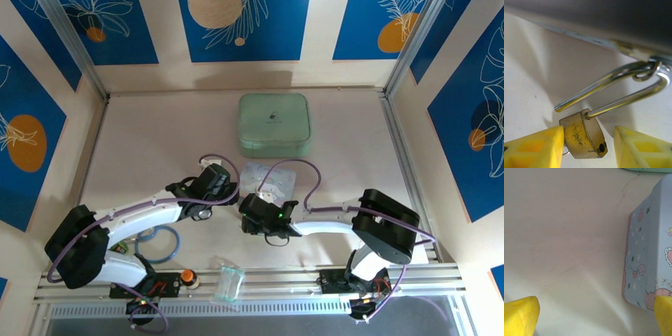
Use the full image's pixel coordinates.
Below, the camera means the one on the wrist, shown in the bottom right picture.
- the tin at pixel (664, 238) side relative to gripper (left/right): right
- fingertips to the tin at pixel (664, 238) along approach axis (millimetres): 37
